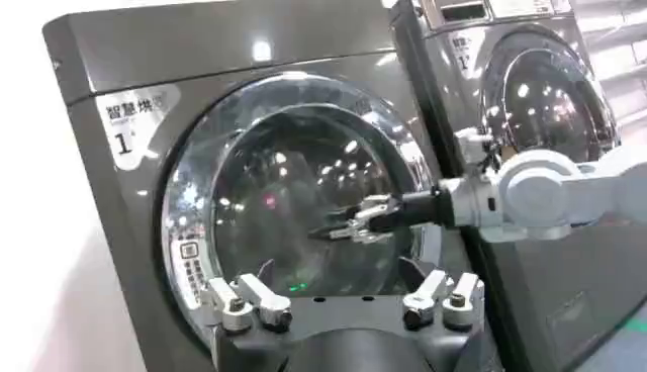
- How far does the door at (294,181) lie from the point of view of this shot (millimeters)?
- ~635 millimetres
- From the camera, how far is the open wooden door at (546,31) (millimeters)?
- no open wooden door visible
